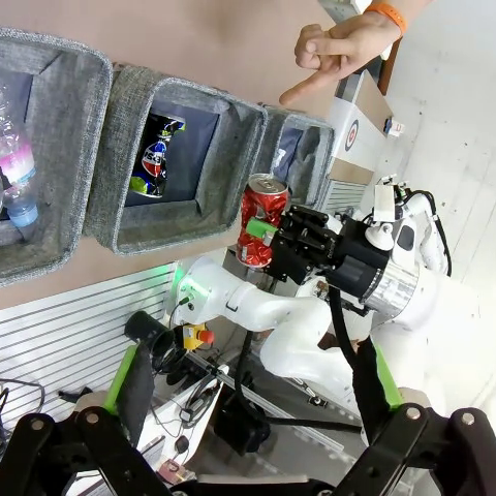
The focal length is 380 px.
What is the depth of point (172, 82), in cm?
37.2
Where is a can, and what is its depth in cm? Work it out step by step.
Location: (149, 173)
Endpoints: (144, 194), (168, 116)
Apparent size = sqrt((168 - 144)**2 + (194 - 116)**2) = 82 px
True size ~ 10.7 cm
Depth = focal length * true size / apparent size = 380 * 10.7 / 82 = 49.6 cm
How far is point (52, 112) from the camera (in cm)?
34.3
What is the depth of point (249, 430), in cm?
241.5
